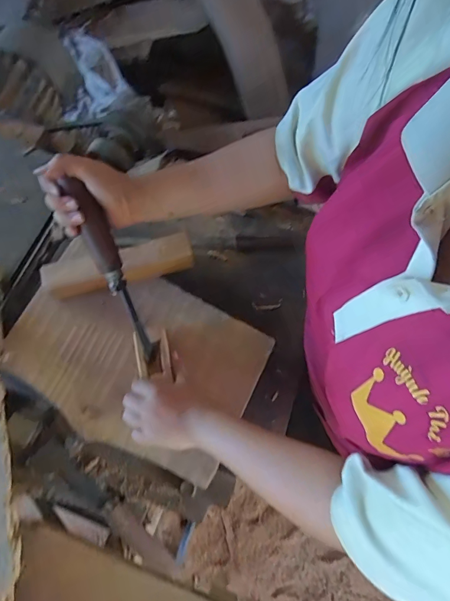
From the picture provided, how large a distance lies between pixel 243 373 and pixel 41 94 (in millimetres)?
1067

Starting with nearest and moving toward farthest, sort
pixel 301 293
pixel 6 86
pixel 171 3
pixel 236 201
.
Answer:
pixel 236 201 < pixel 301 293 < pixel 6 86 < pixel 171 3

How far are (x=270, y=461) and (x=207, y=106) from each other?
1.400m

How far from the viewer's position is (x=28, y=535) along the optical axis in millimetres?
440

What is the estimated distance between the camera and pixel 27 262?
0.615m

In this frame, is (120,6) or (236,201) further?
(120,6)

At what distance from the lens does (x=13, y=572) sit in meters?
0.405

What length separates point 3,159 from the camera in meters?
0.690

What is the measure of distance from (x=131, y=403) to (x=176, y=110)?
1.229m

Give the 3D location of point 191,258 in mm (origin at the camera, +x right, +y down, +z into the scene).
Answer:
(-53, -66, 583)

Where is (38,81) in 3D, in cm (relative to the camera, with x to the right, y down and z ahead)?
(-55.4, -64.6, 109.4)

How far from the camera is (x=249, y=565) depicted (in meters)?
1.074

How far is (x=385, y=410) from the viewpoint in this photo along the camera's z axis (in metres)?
0.242

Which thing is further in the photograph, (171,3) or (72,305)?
(171,3)

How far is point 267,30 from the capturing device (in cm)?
118.8

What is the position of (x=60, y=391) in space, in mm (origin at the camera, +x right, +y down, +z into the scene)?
(-234, 130, 525)

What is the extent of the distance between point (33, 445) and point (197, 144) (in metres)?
0.993

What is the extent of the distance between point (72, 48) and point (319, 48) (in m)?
0.870

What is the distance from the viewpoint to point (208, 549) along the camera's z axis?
1.064 m

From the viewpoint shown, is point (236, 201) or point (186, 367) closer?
point (236, 201)

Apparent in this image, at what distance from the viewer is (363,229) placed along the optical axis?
26.0cm

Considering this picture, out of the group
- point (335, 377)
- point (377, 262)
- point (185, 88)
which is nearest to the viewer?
point (377, 262)

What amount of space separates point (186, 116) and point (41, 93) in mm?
498
